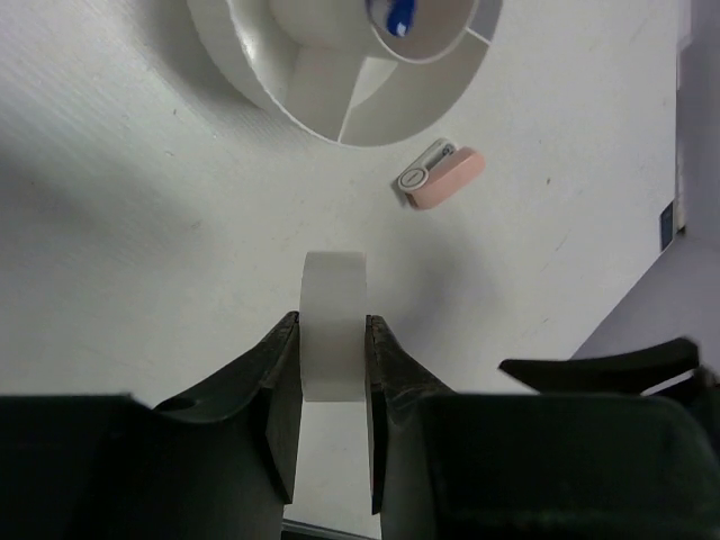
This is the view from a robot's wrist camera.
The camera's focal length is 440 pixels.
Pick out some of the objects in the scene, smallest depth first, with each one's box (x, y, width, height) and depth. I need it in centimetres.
1. white round divided container: [189, 0, 313, 146], 22.4 cm
2. pink and white sharpener: [397, 140, 88, 69], 34.9 cm

